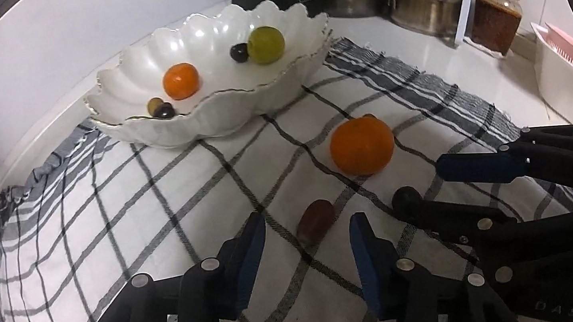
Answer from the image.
Prompt: How long is the red-brown fruit at (316,221) at its longest point?
Response: 3.3 centimetres

Prompt: What's the 3D distance the sauce jar at (497,18) to the red-brown fruit at (316,221)?
[1] 47.3 centimetres
[2] 25.8 centimetres
Response: [1] 47.3 centimetres

Prompt: Which one is deeper in the image, the red-brown fruit at (316,221) or the sauce jar at (497,18)?
[1] the red-brown fruit
[2] the sauce jar
Response: [2] the sauce jar

